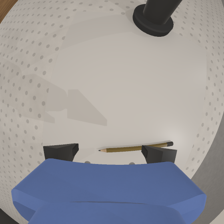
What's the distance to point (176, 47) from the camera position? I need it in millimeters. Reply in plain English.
The estimated depth of point (176, 47) from the camera is 181 millimeters.

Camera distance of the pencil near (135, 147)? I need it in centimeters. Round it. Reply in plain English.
The camera sees the pencil near (135, 147) at a depth of 19 centimeters.

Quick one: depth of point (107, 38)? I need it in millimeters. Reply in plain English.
The range from the camera to point (107, 38) is 179 millimeters.

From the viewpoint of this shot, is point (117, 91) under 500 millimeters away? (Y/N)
Y

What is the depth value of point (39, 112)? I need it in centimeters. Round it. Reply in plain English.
The range from the camera to point (39, 112) is 19 centimeters.

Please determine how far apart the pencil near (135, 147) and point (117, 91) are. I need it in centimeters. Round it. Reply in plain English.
As the crow flies, the pencil near (135, 147) to point (117, 91) is 11 centimeters.

